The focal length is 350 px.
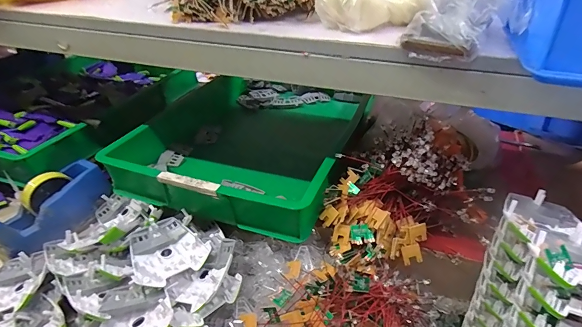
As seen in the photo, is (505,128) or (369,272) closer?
(369,272)

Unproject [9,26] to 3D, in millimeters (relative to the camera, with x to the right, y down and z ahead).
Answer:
(-454, -221, 600)

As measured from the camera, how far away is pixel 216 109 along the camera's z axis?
79.9 cm

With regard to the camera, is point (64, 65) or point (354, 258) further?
point (64, 65)

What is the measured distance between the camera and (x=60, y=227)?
650 mm

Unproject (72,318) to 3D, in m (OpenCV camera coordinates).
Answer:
(-0.308, 0.220, 0.501)

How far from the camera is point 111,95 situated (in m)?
0.872

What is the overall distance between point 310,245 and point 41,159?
540 mm

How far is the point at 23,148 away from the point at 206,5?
1.636 ft

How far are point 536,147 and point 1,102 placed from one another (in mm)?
1203

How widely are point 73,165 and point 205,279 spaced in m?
0.407

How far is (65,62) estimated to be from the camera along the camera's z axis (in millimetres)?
1065

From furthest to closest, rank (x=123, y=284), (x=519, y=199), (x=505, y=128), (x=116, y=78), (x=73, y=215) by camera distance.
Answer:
(x=116, y=78) → (x=505, y=128) → (x=73, y=215) → (x=123, y=284) → (x=519, y=199)

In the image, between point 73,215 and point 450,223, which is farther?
point 73,215

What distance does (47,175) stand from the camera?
64.4cm

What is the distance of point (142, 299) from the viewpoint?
0.461m

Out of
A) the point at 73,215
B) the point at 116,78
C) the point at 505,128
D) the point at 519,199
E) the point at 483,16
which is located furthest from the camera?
the point at 116,78

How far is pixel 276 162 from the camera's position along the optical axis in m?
0.738

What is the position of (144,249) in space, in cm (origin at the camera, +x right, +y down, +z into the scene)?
(-20.9, 12.5, 50.9)

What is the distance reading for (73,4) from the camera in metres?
0.637

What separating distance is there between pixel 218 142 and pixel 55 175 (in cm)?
29.6

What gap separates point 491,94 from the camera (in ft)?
1.243
